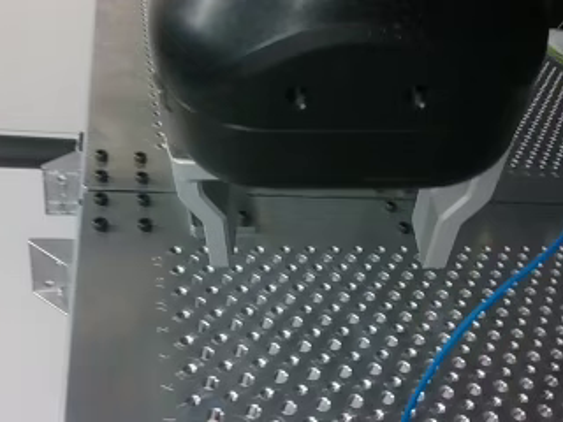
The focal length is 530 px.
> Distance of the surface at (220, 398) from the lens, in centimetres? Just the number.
28.4
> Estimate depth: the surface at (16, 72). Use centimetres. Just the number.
57.7
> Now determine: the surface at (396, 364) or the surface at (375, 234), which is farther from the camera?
surface at (375, 234)
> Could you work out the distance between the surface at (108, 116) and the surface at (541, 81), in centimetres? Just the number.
69.1
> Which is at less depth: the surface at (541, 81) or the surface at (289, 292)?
surface at (289, 292)
